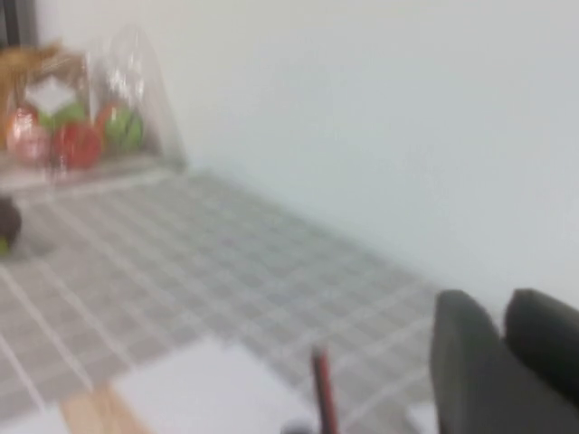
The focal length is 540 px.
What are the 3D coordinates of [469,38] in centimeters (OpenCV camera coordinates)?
(16.7, -16.6, 49.4)

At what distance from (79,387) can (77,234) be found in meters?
0.292

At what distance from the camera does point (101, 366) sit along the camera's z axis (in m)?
0.444

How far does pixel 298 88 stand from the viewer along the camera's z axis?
657 mm

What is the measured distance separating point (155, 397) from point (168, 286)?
0.544 feet

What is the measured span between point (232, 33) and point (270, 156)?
6.54 inches

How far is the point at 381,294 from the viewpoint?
1.840 ft

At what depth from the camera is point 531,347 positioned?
10.8 cm

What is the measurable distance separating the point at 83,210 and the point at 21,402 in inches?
14.99

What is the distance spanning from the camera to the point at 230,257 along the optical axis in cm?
62.8

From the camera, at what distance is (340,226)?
668mm

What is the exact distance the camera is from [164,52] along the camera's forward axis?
0.828 meters

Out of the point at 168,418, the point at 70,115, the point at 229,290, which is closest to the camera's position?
the point at 168,418

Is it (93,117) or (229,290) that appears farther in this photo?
(93,117)

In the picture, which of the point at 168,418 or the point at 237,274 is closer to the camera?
the point at 168,418

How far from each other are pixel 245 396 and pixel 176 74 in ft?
1.816

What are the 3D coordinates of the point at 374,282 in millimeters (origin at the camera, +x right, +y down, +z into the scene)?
(99, 64, 584)

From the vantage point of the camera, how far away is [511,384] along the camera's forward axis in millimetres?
76

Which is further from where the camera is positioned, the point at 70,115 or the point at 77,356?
the point at 70,115

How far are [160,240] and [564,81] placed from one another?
45.4 cm

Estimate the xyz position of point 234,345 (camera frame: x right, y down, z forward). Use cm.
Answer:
(-4.1, 10.7, 47.6)

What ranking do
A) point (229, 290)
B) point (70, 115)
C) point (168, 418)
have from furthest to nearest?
point (70, 115) > point (229, 290) > point (168, 418)

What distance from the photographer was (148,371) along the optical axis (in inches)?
17.46
